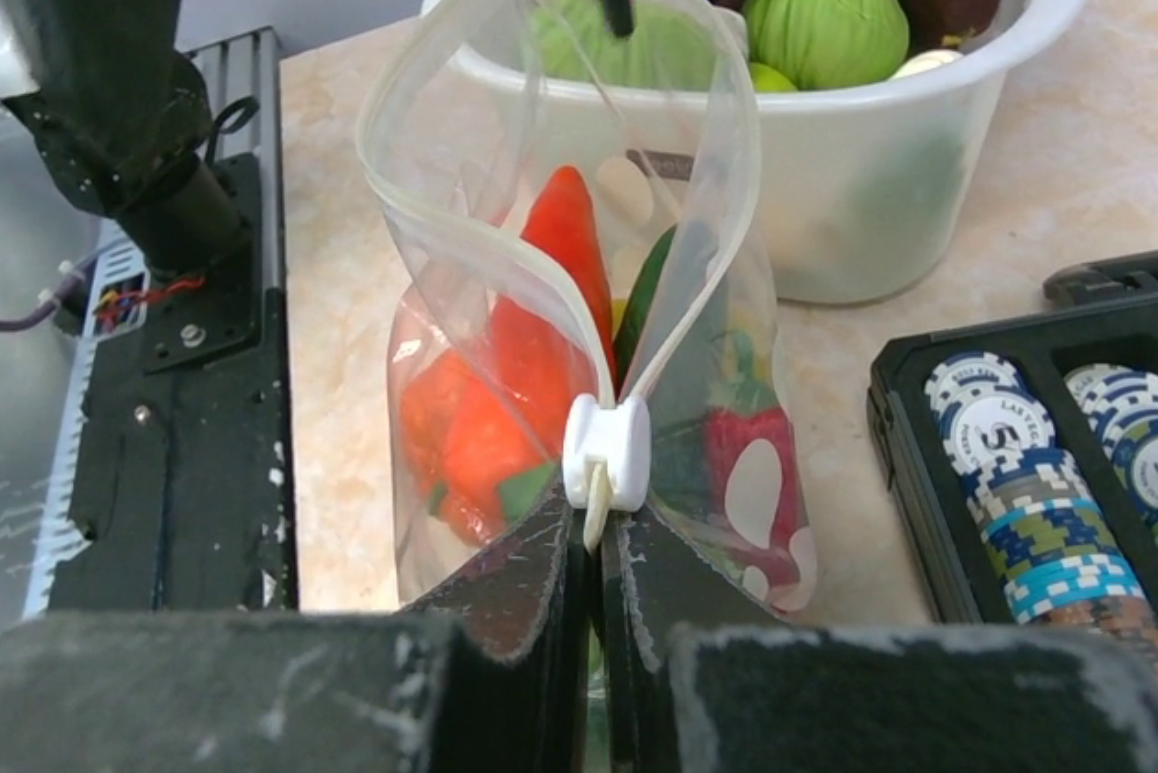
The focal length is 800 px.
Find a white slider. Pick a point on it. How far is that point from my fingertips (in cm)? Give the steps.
Where the fingertips would meet: pixel (597, 466), depth: about 14.9 cm
White slider: pixel (606, 450), depth: about 11.1 cm
Forward = object depth - fingertip depth = 11.1 - 14.9 = -3.8 cm
Right of the fingertips: about 0.2 cm
Down from the fingertips: about -0.7 cm
Total distance = sqrt(forward^2 + right^2 + down^2) = sqrt((-3.8)^2 + 0.2^2 + (-0.7)^2) = 3.9 cm
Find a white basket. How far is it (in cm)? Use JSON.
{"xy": [942, 151], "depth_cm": 32.2}
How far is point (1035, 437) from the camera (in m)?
0.292
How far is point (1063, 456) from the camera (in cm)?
27.0
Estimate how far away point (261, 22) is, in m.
0.724
